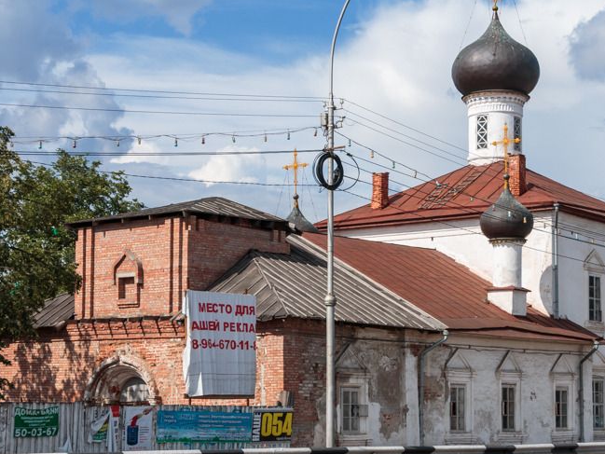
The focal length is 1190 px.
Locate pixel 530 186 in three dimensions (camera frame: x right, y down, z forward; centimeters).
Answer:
(835, -147, 4318)

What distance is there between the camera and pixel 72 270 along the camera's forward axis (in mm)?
29497

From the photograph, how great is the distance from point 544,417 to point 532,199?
821 cm

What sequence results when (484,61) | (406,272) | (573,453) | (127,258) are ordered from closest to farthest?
1. (573,453)
2. (127,258)
3. (406,272)
4. (484,61)

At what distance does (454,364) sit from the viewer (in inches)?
1319

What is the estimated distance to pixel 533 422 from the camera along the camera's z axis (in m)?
36.6

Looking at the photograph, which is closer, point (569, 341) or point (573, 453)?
point (573, 453)

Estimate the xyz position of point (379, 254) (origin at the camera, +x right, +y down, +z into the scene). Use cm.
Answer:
(253, 91, 3879)

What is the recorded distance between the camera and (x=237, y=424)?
27.0 meters

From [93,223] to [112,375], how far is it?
4.17 m

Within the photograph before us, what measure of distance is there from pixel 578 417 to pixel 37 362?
1753 centimetres

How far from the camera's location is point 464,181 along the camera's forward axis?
146 feet

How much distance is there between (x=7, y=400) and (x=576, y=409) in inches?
711

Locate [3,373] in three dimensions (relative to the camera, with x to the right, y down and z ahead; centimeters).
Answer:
(-850, 417, 3412)

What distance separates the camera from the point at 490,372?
3487cm

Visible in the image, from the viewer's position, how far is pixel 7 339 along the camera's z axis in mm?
29890

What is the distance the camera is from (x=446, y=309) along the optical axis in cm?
3522

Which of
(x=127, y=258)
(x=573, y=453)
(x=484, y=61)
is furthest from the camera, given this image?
(x=484, y=61)

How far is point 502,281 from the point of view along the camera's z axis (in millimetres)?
38733

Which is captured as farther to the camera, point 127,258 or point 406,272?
point 406,272

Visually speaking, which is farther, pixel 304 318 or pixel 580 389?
pixel 580 389

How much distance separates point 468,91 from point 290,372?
2114 centimetres

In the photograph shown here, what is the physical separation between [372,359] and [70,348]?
8.27m
